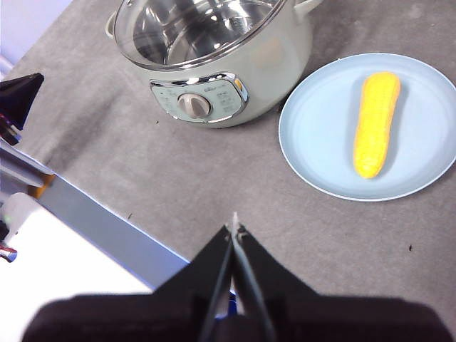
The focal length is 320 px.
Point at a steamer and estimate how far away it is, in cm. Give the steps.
Pixel: (271, 64)
Opposite edges: (132, 64), (306, 64)
Span in pixels = 306 - 132 = 174 px
Actual span ≈ 21.6 cm
Distance from the camera = focal length * actual span / span in pixels = 320 * 21.6 / 174 = 39.7 cm
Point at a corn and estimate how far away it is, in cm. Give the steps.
Pixel: (377, 121)
Opposite edges: (358, 121), (390, 128)
Span in pixels = sqrt((390 - 358)^2 + (128 - 121)^2) = 33 px
Actual span ≈ 3.4 cm
Distance from the camera = focal length * actual span / span in pixels = 320 * 3.4 / 33 = 33.0 cm
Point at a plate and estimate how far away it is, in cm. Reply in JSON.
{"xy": [313, 136], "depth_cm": 40.6}
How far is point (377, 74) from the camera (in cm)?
37.8
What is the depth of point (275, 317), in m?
0.066
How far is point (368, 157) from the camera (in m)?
0.342
